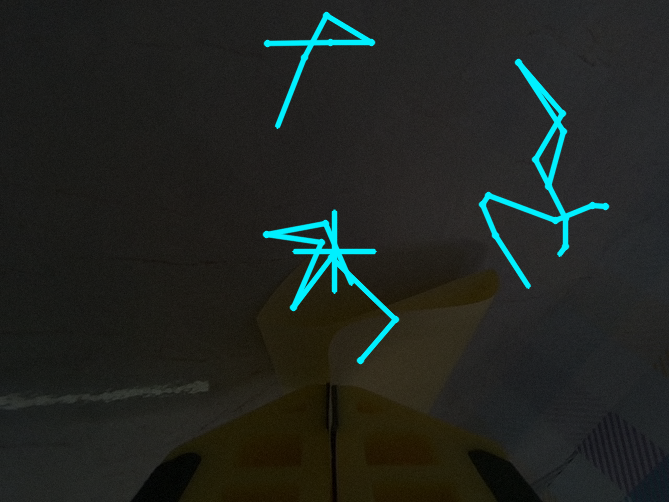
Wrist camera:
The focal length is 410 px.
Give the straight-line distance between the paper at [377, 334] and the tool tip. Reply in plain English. The gap between the jaw tips and the paper at [377, 334] is about 2.0cm.
